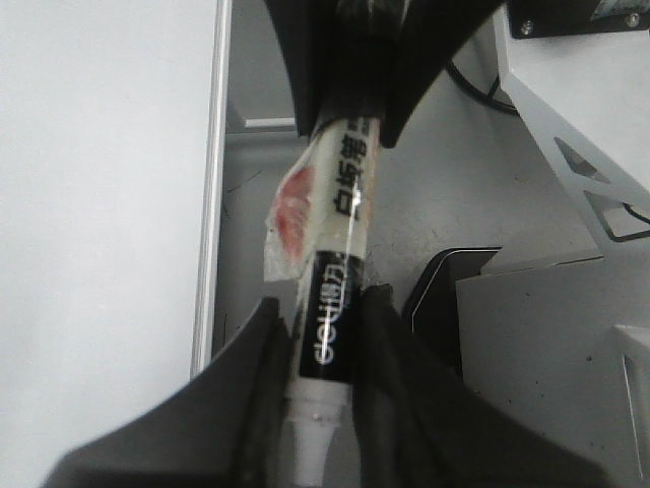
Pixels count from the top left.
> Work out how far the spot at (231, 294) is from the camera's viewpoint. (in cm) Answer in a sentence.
It's roughly 109.5cm from the lens.
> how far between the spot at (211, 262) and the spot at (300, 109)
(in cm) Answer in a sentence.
That's roughly 29.6cm.
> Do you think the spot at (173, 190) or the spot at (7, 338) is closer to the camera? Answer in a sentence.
The nearer one is the spot at (7, 338).
